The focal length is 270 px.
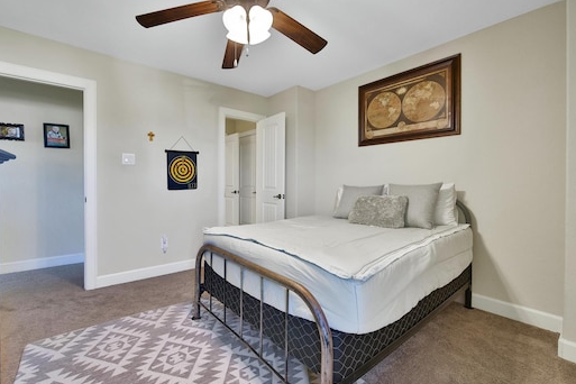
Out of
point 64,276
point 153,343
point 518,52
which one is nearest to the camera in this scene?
point 153,343

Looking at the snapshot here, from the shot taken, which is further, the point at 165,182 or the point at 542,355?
the point at 165,182

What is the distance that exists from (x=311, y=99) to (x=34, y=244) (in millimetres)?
4092

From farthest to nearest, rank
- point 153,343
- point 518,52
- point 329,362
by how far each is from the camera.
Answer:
1. point 518,52
2. point 153,343
3. point 329,362

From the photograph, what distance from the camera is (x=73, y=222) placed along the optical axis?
11.4 ft

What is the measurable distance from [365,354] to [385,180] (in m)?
2.16

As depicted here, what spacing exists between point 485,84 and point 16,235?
5.22 metres

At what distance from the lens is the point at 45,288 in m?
2.63

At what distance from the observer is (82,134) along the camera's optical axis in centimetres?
352

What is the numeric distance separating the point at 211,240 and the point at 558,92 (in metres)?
2.79

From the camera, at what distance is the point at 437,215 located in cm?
250

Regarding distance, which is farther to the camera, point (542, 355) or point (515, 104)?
point (515, 104)

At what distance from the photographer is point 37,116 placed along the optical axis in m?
3.14

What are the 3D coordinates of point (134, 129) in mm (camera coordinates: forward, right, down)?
(2901, -1742, -706)

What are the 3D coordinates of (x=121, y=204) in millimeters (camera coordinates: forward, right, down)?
(2858, -1839, 136)

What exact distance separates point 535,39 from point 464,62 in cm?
46

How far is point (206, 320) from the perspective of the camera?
2149 millimetres

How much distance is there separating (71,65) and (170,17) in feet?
5.41

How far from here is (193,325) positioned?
2067mm

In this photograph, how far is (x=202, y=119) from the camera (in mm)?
3429

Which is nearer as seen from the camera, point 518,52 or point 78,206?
point 518,52

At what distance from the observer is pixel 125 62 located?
9.20 feet

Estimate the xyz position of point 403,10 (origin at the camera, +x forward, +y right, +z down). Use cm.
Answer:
(215, 89, -142)
